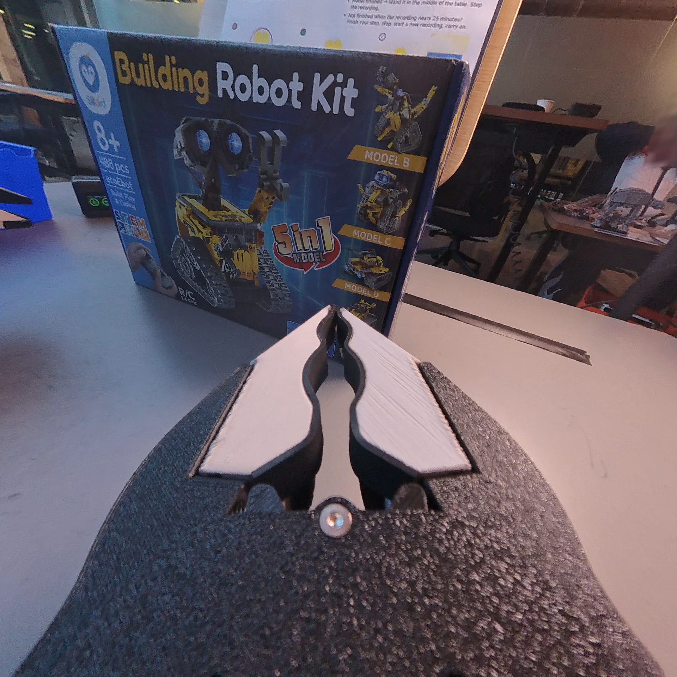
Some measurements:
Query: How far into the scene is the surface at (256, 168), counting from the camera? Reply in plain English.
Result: The distance from the camera to the surface at (256, 168) is 209 millimeters.
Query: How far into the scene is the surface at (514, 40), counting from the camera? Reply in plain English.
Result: The distance from the camera to the surface at (514, 40) is 2551 millimeters.
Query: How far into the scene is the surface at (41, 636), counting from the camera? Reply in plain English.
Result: The distance from the camera to the surface at (41, 636) is 120 millimeters.
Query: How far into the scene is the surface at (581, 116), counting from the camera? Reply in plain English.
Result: The distance from the camera to the surface at (581, 116) is 1239 millimeters.
